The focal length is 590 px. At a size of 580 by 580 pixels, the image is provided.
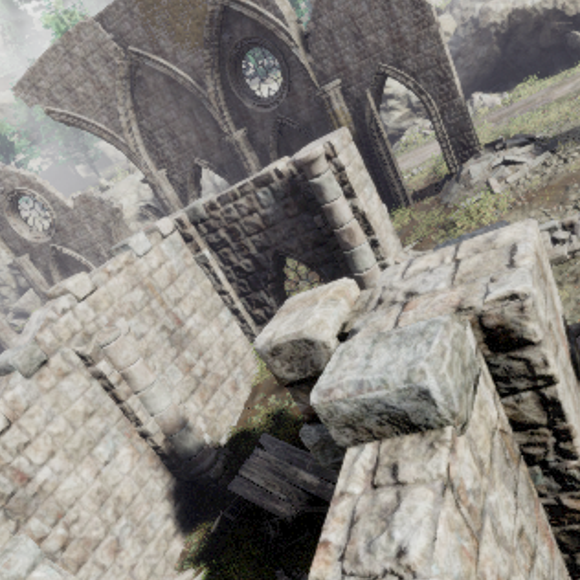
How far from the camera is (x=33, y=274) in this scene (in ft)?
91.9

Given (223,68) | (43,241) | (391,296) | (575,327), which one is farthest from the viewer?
(43,241)

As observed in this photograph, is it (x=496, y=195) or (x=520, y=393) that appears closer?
(x=520, y=393)

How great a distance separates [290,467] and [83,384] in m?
4.58

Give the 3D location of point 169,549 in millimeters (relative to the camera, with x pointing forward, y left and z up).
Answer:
(12820, 2687, -5859)

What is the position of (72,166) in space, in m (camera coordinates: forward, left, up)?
(79.06, 25.42, 13.85)

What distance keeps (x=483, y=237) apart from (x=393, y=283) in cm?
77

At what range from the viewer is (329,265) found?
51.8ft

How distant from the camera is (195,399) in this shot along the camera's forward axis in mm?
15091

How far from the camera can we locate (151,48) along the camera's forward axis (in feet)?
73.8

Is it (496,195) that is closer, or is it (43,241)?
(496,195)

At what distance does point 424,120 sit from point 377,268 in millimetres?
20707

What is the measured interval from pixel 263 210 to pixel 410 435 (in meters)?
13.1

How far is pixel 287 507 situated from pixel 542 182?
11379 mm

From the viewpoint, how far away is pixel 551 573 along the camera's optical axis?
3785 mm

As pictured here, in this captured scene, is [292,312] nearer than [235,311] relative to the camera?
Yes

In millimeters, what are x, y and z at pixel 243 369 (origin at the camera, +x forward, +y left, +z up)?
(16972, 1268, -2369)

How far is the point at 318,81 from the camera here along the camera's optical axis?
2055 cm

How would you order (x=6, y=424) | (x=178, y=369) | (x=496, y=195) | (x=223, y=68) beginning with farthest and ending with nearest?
(x=223, y=68), (x=496, y=195), (x=178, y=369), (x=6, y=424)

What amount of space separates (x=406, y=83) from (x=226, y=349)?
989 cm

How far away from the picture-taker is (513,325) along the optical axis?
11.4ft

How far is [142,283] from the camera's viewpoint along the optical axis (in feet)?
49.1

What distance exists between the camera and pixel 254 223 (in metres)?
16.0
